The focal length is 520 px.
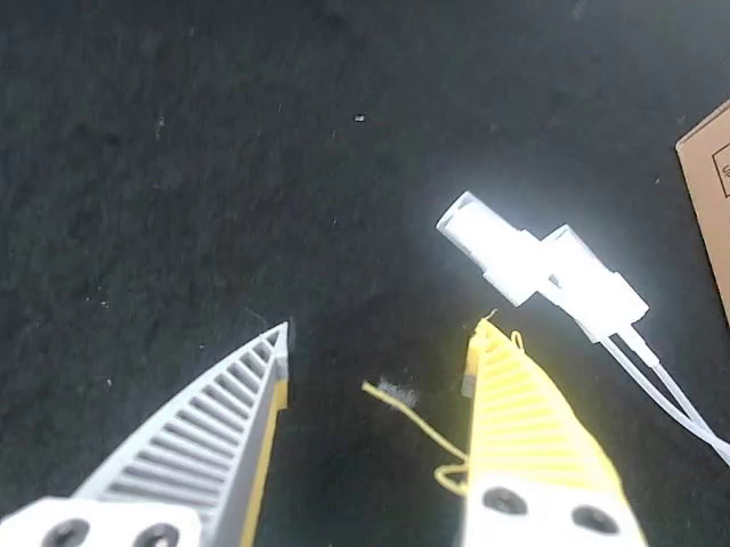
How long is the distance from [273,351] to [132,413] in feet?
0.181

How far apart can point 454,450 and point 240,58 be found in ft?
0.537

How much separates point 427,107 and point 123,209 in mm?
128

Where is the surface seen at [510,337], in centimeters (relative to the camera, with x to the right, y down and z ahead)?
(5.7, 2.6, 18.7)

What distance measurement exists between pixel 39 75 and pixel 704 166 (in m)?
0.279

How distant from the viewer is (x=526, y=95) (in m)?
0.241

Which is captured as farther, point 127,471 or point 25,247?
point 25,247

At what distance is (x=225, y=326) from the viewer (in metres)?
0.161

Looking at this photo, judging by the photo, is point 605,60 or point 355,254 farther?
point 605,60

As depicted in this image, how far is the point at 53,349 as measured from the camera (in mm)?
146

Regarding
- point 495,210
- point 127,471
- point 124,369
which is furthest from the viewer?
point 495,210

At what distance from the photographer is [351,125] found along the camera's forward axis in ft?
0.672

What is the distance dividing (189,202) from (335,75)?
8.4cm

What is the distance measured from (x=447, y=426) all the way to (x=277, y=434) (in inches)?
2.16

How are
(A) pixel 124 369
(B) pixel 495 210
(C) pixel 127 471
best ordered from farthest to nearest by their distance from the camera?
(B) pixel 495 210, (A) pixel 124 369, (C) pixel 127 471

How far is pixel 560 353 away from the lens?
0.623 ft

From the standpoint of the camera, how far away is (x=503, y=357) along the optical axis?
125mm

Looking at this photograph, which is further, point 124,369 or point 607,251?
point 607,251

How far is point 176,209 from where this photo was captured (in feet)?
0.561

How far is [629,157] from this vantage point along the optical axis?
0.796 feet

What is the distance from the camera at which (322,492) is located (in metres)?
0.150

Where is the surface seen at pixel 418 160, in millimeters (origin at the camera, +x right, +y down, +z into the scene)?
(26, -43, 208)

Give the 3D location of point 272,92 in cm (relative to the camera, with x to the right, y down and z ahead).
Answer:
(-3.1, -6.7, 20.0)
